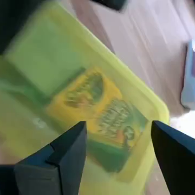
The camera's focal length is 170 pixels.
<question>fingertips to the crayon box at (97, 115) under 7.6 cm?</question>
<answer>no</answer>
